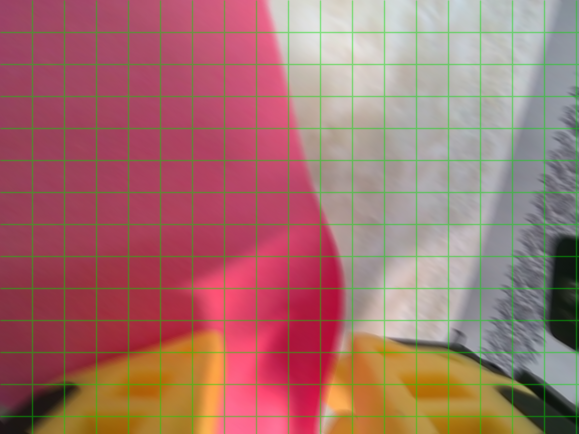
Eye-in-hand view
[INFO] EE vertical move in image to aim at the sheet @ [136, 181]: Up.
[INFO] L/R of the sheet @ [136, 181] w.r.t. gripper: Left.
